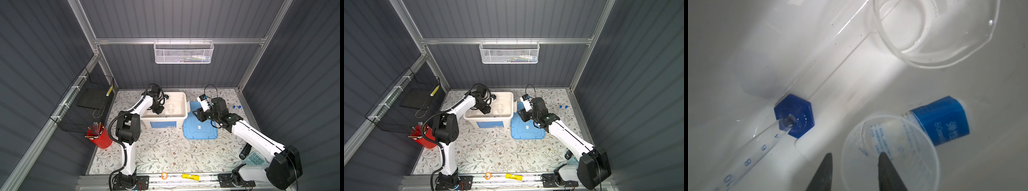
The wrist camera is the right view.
width of the white blue-labelled bottle near column 943, row 120 in scene (mm): 36
the white blue-labelled bottle near column 943, row 120 distance from lens (mm): 120
